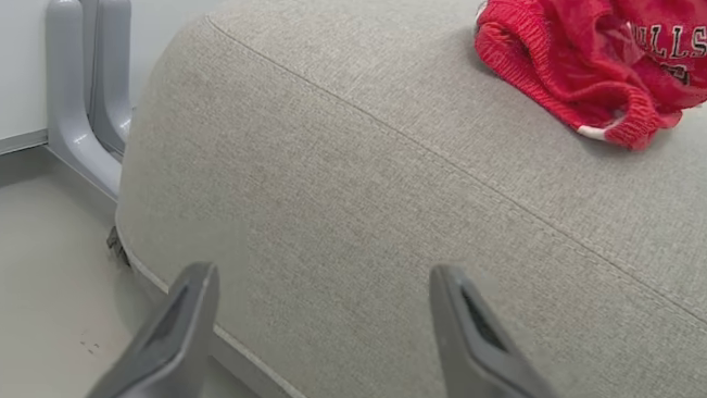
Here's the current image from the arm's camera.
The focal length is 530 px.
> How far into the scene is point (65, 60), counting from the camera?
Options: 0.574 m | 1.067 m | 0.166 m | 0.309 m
0.574 m
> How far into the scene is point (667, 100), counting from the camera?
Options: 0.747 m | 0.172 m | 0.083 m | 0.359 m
0.359 m
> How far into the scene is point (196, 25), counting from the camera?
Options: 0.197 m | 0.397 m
0.397 m
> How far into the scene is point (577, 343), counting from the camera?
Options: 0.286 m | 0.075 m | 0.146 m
0.286 m
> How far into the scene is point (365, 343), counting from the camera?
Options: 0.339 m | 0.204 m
0.339 m
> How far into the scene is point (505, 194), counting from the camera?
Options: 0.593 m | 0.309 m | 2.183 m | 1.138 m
0.309 m
